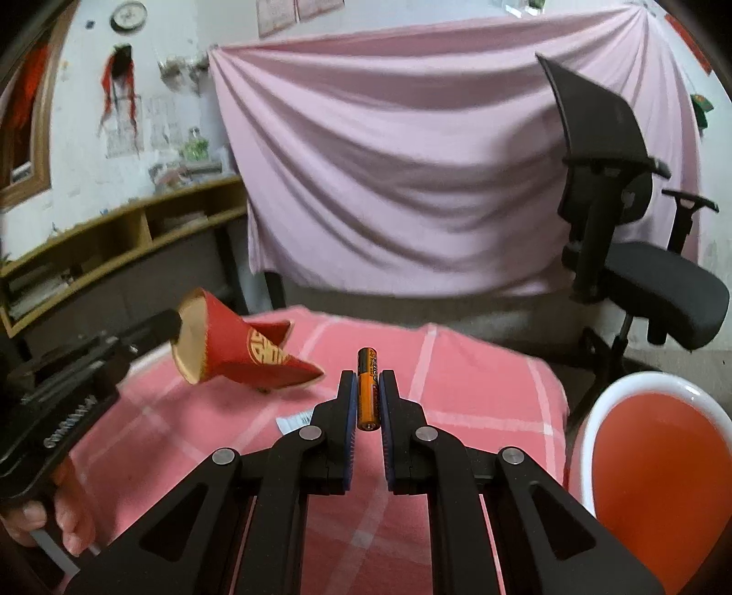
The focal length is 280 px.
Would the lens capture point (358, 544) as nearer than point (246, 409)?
Yes

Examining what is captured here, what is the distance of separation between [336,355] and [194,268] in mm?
1211

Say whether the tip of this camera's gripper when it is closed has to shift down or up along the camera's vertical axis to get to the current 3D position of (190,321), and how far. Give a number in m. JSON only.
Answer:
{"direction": "up", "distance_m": 0.027}

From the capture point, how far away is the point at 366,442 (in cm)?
16.9

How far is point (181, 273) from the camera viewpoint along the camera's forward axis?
1.084m

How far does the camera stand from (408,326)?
3.714ft

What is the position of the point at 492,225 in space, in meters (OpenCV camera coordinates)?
(0.403, -0.251, 0.792)

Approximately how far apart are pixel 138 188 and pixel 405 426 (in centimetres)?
129.0

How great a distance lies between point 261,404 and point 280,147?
3.069 feet

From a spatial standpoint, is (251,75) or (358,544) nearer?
(358,544)

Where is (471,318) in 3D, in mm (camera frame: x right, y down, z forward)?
(416, 51, 1022)

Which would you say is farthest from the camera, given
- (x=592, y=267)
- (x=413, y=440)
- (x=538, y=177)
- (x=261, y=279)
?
(x=261, y=279)

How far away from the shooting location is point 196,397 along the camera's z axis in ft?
0.680

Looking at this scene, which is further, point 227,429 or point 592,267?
point 592,267

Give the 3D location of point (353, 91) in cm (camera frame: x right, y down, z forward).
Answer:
(-3.1, -70.5, 73.4)

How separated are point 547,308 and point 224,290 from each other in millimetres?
1467

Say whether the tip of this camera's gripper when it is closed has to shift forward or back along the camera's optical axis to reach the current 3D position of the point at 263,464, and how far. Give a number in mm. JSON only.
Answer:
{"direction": "back", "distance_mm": 63}

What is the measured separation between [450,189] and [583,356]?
72.6 centimetres

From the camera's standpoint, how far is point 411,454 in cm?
7.0

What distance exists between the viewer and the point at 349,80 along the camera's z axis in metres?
0.709

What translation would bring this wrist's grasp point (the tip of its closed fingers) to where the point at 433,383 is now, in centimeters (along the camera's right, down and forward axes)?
(5.3, 2.4, 7.8)

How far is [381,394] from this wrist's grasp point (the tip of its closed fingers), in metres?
0.027

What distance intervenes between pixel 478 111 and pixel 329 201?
1.907 feet

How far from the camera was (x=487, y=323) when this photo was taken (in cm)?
100.9

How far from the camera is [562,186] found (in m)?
0.647

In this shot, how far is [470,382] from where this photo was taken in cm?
20.3

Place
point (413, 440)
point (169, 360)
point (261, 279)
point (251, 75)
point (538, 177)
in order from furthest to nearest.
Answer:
point (261, 279)
point (251, 75)
point (538, 177)
point (169, 360)
point (413, 440)
